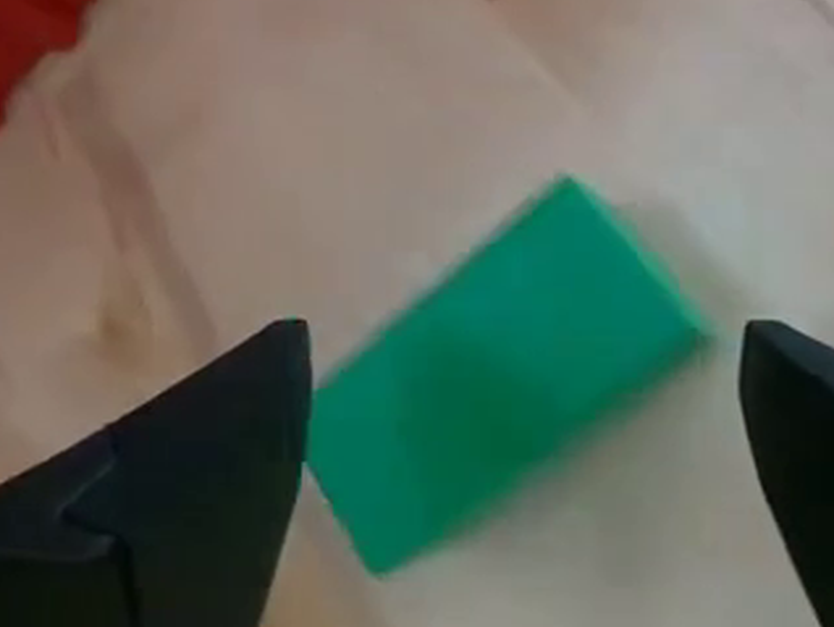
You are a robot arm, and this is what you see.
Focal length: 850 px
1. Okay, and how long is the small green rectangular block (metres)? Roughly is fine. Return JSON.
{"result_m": 0.06}
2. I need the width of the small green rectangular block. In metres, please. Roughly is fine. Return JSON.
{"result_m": 0.03}
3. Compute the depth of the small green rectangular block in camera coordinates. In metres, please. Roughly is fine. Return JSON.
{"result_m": 0.13}
